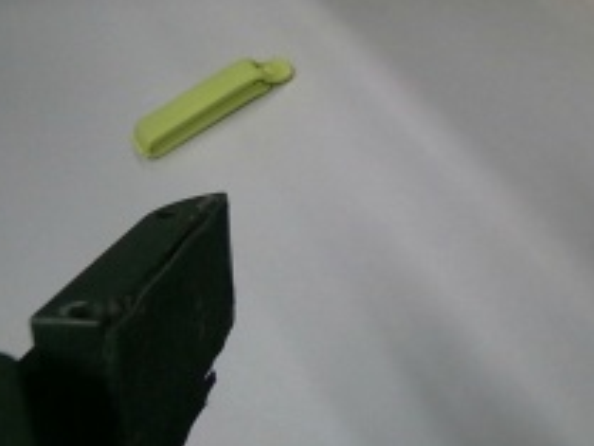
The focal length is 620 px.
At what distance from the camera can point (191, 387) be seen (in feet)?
0.286

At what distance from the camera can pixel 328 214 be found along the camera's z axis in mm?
216

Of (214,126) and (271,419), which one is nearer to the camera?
(271,419)

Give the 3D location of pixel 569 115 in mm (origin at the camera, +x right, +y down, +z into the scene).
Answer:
(100, -39, 212)

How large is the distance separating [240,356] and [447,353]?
0.207ft

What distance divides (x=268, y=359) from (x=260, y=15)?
16.0cm

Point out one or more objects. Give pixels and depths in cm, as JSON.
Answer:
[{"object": "clip", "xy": [208, 106], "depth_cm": 24.3}]

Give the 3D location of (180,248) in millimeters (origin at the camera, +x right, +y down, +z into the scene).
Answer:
(-14, 3, 84)

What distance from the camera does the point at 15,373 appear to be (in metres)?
0.069

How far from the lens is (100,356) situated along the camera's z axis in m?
0.069

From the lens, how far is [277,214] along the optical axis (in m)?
0.221

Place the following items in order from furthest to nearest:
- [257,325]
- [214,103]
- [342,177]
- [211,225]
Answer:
[214,103] > [342,177] > [257,325] > [211,225]

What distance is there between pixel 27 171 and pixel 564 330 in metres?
0.208

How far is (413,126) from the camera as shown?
0.744 feet

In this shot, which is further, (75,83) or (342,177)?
(75,83)

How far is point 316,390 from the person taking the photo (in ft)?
0.608

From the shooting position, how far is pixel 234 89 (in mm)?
244
